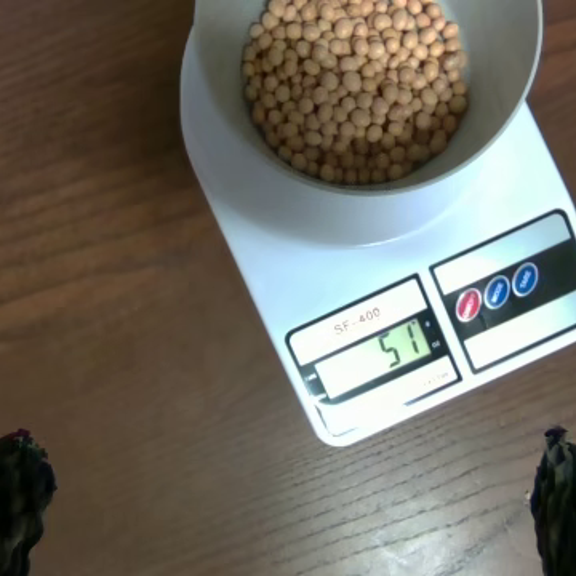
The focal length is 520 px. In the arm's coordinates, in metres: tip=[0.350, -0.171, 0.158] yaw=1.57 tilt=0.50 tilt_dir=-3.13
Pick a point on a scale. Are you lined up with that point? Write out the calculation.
Scale: at (424, 287)
Going straight down, the gripper lands at: (295, 377)
Offset right in the picture ≈ 0.059 m
Offset up in the picture ≈ 0.042 m
Picture right, in the arm's axes = (cos(yaw), sin(yaw)) = (cos(1.57), sin(1.57)) = (0.001, 1.000)
Picture up, in the arm's axes = (-sin(yaw), cos(yaw)) = (-1.000, 0.001)
Move = offset right × picture right + offset up × picture up = 0.059 × (0.001, 1.000) + 0.042 × (-1.000, 0.001) = (-0.042, 0.059) m
New position = tip + move = (0.350, -0.171) + (-0.042, 0.059) = (0.308, -0.112) m
Length of the move = √((-0.042)² + 0.059²) = 0.072 m
Lined up (within 0.02 m)? 0.072 ≥ 0.02, so no
